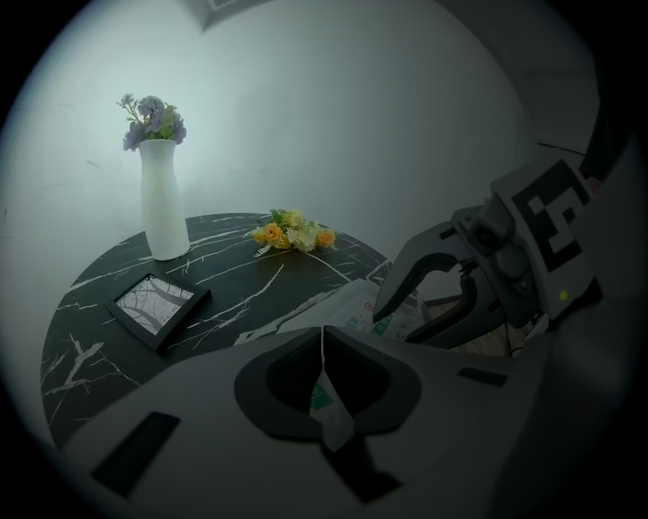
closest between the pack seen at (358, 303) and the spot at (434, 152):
pack seen at (358, 303)
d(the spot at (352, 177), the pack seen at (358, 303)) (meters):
0.609
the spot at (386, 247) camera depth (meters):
0.838
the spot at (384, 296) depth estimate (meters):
0.134
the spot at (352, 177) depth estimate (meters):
0.624
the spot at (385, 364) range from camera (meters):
0.054
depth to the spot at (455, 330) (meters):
0.091
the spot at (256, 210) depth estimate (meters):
0.617
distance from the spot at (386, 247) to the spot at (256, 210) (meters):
0.705
